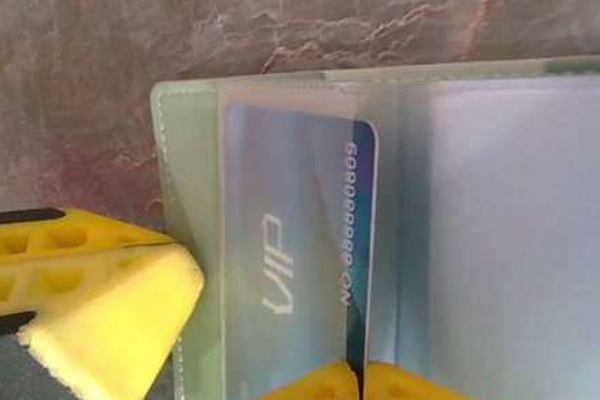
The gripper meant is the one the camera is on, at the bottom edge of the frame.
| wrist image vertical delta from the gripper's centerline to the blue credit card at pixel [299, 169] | Up 3.0 cm. |
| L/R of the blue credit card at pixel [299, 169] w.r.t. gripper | Left. |
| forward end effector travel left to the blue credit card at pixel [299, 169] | 2.8 cm. |
